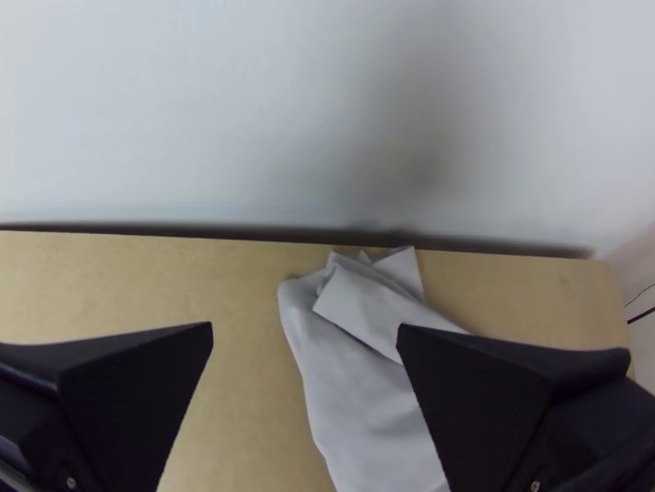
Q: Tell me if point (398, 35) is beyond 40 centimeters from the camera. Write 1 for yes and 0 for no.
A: 0
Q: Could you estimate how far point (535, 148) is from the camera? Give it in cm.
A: 24.9 centimeters
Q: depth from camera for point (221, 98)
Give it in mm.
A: 167 millimeters
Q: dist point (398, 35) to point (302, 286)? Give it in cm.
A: 19.6 centimeters
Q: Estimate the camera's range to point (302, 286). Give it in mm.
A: 254 millimeters
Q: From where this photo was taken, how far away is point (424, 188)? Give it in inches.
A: 11.3 inches
